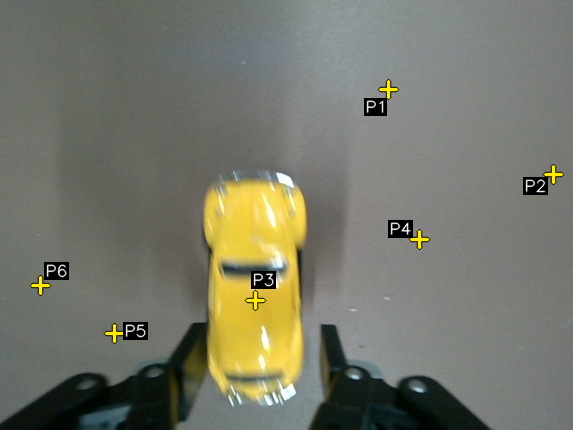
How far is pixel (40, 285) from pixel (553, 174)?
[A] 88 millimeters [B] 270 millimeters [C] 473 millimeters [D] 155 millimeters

B

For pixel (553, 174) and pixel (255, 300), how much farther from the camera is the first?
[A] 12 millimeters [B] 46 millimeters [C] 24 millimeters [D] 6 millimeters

B

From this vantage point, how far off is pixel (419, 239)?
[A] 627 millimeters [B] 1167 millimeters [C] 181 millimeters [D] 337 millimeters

C

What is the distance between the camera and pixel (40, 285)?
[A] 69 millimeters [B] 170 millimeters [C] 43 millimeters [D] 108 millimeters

B

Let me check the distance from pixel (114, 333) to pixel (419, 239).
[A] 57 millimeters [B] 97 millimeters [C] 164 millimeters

C

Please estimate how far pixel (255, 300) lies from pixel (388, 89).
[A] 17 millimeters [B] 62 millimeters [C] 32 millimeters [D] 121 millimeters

D

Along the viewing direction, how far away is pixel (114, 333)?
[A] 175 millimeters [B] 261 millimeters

A

